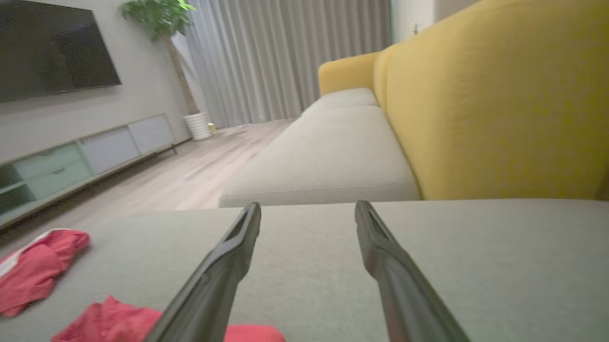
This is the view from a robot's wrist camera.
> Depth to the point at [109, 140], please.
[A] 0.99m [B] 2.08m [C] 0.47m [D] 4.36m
B
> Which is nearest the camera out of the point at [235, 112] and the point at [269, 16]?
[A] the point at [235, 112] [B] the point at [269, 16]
B
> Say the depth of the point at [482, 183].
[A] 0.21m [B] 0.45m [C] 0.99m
B
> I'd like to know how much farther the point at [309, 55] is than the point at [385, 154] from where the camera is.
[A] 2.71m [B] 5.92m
A
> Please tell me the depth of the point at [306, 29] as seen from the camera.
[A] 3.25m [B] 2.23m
A
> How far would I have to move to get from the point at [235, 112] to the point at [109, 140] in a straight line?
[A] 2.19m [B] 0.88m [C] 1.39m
A
